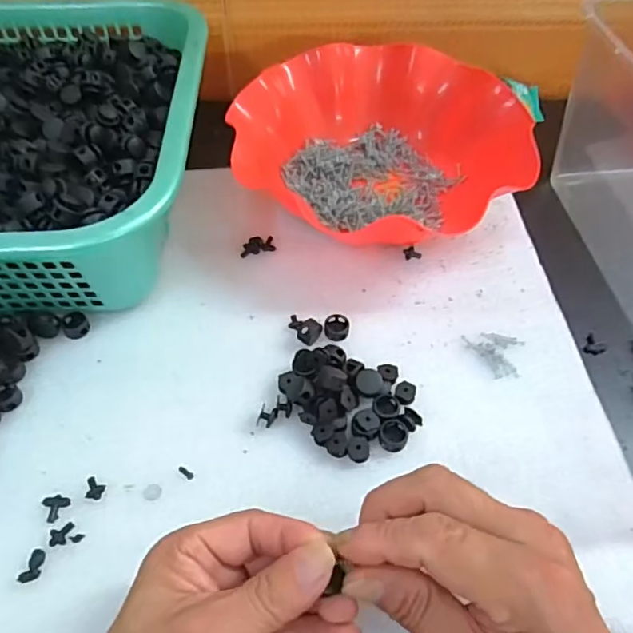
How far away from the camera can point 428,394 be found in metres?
0.358

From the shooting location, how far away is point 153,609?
8.97 inches

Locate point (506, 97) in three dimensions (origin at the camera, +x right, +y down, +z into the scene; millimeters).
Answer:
(155, -179, 457)

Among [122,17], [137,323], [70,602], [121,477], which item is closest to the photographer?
[70,602]

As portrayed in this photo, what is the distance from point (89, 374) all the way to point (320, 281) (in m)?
0.171

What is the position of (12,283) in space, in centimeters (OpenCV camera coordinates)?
(-19.1, -2.1, 35.2)

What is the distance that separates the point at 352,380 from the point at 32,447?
196mm

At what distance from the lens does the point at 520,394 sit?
0.358 m

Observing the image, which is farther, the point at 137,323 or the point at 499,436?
the point at 137,323

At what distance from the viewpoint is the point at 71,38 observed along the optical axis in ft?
1.603

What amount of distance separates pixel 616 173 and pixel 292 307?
29.1 cm

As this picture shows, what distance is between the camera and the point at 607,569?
29.6 centimetres

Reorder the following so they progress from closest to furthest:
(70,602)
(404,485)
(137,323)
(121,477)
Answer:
(404,485) < (70,602) < (121,477) < (137,323)

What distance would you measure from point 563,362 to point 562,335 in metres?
0.025

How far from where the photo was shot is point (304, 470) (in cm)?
32.7

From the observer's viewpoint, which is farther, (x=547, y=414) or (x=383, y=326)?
(x=383, y=326)

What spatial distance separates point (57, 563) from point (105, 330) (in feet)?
0.495

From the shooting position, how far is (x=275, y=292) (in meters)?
0.406

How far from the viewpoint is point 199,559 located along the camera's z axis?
0.803 ft

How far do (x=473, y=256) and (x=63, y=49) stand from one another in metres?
0.382

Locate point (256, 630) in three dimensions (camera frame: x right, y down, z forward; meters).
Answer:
(-0.023, 0.122, 0.218)

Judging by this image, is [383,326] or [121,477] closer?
[121,477]

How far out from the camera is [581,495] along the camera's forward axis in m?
0.319
